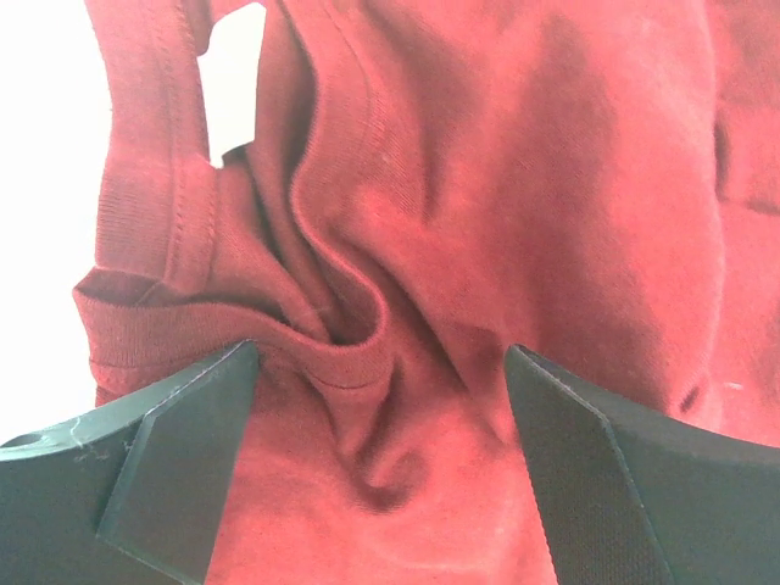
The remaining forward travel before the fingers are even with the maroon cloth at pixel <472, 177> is 1 in.
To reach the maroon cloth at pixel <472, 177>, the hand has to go right.
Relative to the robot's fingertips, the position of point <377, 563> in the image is lower.
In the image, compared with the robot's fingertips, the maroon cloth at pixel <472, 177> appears higher.
